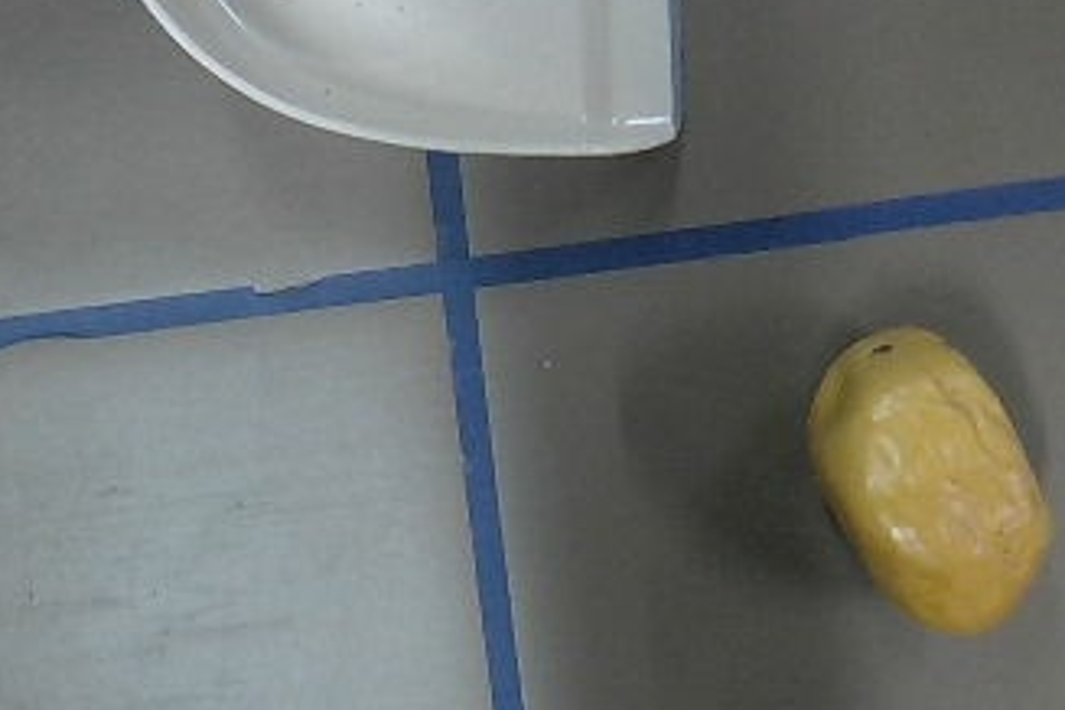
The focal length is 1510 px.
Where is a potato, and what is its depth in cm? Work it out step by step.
Location: (926, 480)
Edge pixels: (851, 347), (1010, 612)
Apparent span = sqrt((1010 - 851)**2 + (612 - 347)**2) = 309 px
Physical span ~ 8.9 cm
Distance from the camera = focal length * physical span / apparent span = 1510 * 8.9 / 309 = 43.5 cm
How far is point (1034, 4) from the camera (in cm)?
46.4
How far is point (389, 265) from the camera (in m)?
0.474
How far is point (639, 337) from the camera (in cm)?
47.7
